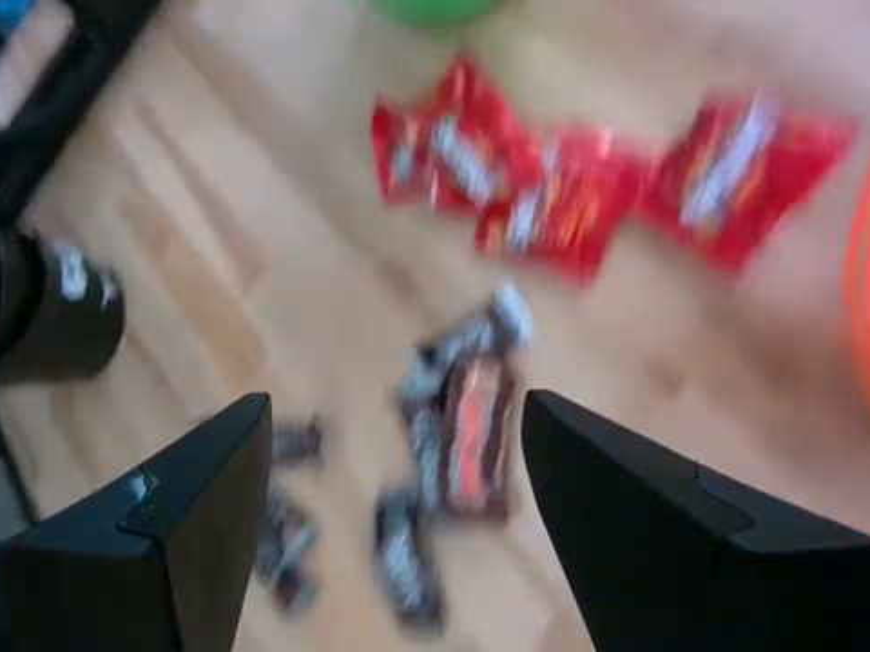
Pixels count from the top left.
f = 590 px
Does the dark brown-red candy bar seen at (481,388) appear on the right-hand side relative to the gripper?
Yep.
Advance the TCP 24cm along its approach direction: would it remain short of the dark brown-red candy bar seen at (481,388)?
Nope.
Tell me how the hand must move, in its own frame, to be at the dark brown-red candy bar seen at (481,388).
Right: 5.5cm, down: 8.8cm and forward: 18.6cm.
